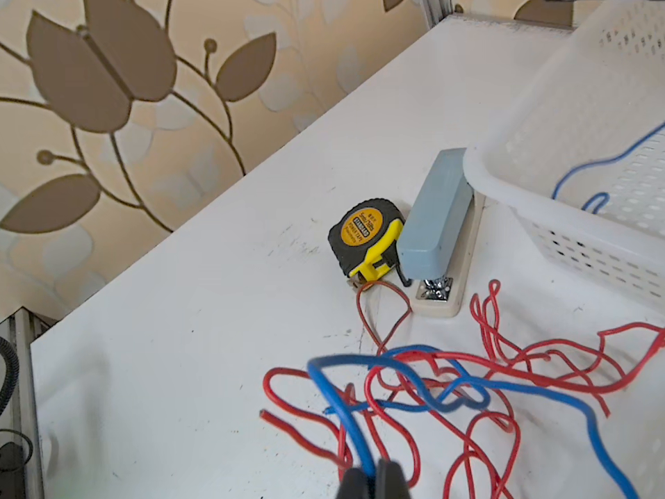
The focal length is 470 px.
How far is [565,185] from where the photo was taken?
353 mm

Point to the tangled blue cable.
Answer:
(620, 472)

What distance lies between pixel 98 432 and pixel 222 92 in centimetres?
41.1

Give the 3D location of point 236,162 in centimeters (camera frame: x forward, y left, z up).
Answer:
(69.8, 13.6, 12.2)

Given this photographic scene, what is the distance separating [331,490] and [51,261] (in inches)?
19.25

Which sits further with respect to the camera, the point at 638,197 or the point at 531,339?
the point at 638,197

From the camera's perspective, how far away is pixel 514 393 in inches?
11.95

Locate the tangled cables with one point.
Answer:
(445, 398)

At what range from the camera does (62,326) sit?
575mm

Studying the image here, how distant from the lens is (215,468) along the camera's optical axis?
0.368 meters

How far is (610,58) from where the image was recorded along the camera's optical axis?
1.157ft

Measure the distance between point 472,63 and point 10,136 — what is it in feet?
1.801

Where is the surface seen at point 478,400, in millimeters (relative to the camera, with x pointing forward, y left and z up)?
(310, -99, -93)

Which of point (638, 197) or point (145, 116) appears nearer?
point (638, 197)

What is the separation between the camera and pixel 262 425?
1.220 ft

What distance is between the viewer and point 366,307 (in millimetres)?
400

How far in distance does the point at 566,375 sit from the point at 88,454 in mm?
394

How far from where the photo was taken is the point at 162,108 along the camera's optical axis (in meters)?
0.615

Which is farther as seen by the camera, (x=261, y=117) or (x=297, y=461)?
(x=261, y=117)
